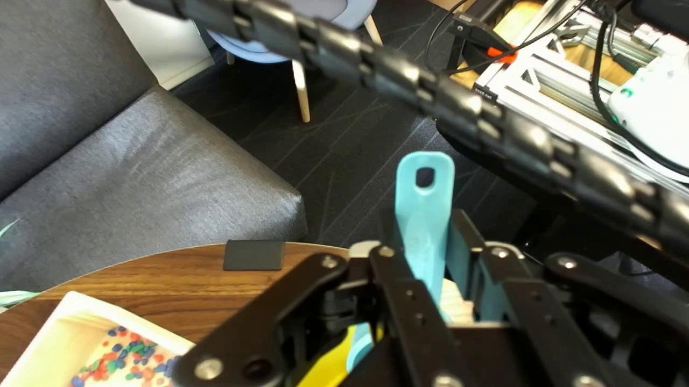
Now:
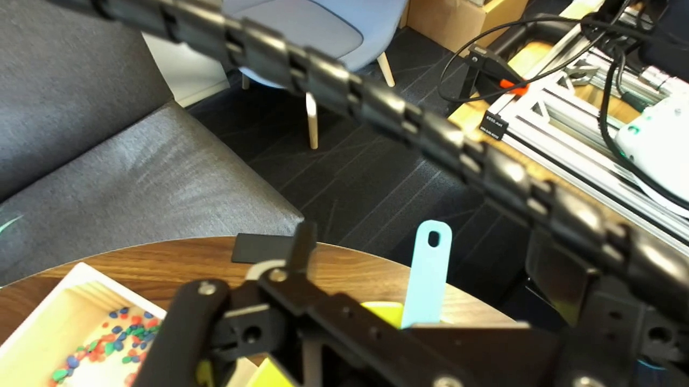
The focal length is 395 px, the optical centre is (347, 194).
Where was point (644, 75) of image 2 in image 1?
[636, 34]
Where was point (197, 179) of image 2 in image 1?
[190, 166]
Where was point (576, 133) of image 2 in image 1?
[568, 99]
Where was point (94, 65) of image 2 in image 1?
[71, 56]
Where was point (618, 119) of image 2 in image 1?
[610, 81]
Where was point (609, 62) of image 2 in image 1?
[600, 20]
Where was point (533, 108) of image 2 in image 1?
[522, 76]
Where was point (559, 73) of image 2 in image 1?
[548, 37]
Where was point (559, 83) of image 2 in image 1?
[548, 46]
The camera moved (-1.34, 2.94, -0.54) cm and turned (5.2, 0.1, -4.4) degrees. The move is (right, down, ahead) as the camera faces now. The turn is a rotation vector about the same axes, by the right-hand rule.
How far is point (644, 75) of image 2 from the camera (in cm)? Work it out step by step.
In image 1: (636, 34)
Lens distortion: small
Corrected for the turn = (636, 34) rotated by (-5.2, -0.1, 4.4) degrees = (636, 96)
Disparity in y = 96 - 75 = 21 px
Pixels from centre = 96 - 194 = -98 px
Depth = (focal length * move down - pixels from centre * move ahead) / disparity = (395 * 2.94 - (-98) * (-0.54)) / 21 = (1161.3 - 52.92) / 21 = 1108.38 / 21 = 52.8 cm
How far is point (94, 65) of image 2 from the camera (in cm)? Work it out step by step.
In image 1: (71, 56)
Lens distortion: small
Corrected for the turn = (71, 56) rotated by (-5.2, -0.1, 4.4) degrees = (88, 75)
Disparity in y = 75 - 65 = 10 px
Pixels from centre = 75 - 194 = -119 px
Depth = (focal length * move down - pixels from centre * move ahead) / disparity = (395 * 2.94 - (-119) * (-0.54)) / 10 = (1161.3 - 64.26) / 10 = 1097.04 / 10 = 109.7 cm
